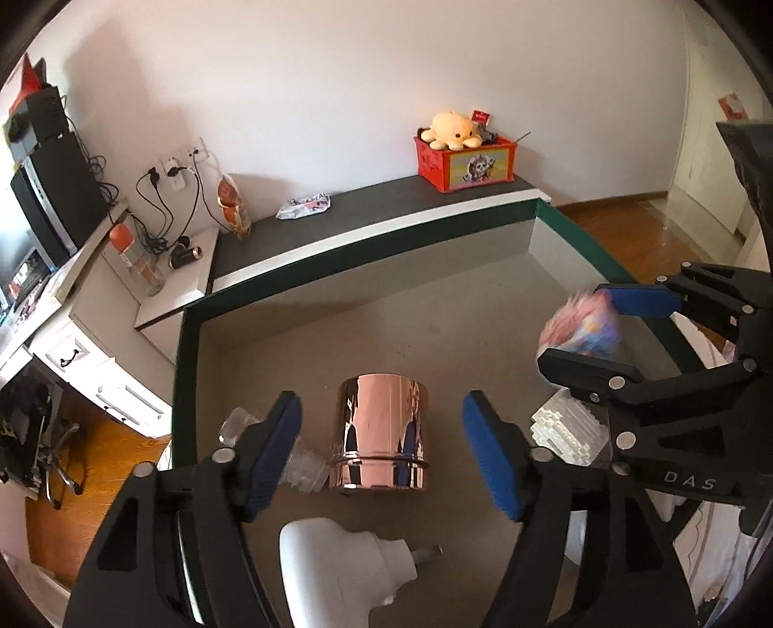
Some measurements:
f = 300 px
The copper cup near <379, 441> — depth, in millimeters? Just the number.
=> 114
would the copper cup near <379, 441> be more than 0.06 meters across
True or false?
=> false
